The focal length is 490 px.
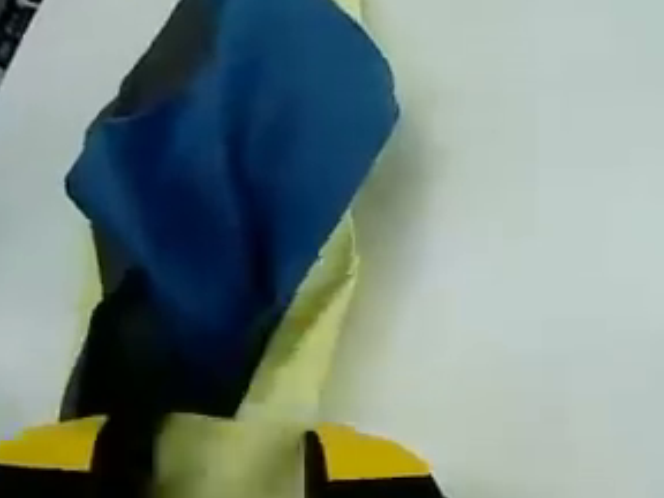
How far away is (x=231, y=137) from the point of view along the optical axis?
0.159 metres

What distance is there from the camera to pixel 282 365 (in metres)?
0.146

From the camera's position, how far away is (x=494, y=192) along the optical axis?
0.145 metres

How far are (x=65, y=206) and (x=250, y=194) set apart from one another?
0.211 meters

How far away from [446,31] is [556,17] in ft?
0.150

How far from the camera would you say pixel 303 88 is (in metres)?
0.156

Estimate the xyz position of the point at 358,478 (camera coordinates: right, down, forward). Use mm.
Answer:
(8, 46, 92)

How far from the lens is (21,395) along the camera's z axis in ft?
0.788

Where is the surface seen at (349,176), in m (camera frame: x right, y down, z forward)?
(0.005, -0.021, 0.140)

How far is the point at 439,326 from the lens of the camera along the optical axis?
0.139 meters

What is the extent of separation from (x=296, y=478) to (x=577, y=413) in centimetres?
8.2

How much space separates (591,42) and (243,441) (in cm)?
17.4

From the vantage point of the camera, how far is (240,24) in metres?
0.180

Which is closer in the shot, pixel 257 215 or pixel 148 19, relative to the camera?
pixel 257 215

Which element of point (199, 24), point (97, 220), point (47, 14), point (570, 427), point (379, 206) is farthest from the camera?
point (47, 14)

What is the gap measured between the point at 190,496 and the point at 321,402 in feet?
0.176

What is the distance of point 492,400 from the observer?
4.84 inches

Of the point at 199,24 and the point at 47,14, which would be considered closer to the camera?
the point at 199,24

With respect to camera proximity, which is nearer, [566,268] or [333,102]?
[566,268]

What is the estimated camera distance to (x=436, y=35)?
0.177 meters

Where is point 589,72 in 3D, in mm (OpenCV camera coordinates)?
(90, -54, 140)

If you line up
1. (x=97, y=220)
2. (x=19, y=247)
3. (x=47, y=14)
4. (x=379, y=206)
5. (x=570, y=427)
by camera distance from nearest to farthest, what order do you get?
1. (x=570, y=427)
2. (x=97, y=220)
3. (x=379, y=206)
4. (x=19, y=247)
5. (x=47, y=14)

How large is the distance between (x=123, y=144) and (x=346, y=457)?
0.396 feet
